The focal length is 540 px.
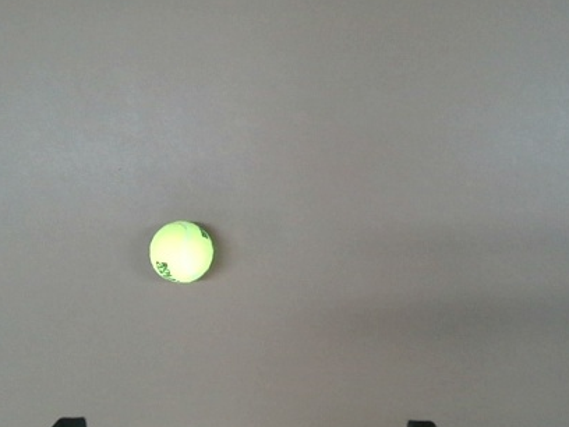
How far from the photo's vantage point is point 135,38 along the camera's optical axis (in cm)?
61.7

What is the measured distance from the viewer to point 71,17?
616 mm

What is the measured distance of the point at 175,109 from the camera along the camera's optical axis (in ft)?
2.036

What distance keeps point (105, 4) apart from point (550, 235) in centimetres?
57.0

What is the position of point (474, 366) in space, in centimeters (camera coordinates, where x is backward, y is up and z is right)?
(-63.4, -18.2, 22.7)

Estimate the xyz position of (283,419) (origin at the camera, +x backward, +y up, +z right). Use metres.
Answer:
(-0.639, -0.249, -0.001)

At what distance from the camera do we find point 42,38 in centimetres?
61.8

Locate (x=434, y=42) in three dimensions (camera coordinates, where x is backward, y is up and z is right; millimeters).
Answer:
(-615, 190, 167)

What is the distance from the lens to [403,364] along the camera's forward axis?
634 mm

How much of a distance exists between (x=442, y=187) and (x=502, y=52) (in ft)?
0.536

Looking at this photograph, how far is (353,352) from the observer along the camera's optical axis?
634 millimetres

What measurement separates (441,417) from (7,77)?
2.115 feet

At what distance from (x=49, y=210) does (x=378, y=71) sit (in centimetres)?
41.0

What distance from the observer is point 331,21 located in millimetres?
615

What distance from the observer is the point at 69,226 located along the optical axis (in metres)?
0.628

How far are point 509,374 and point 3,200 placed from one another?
24.88 inches

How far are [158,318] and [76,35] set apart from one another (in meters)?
0.336

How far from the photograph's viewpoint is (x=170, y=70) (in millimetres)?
619
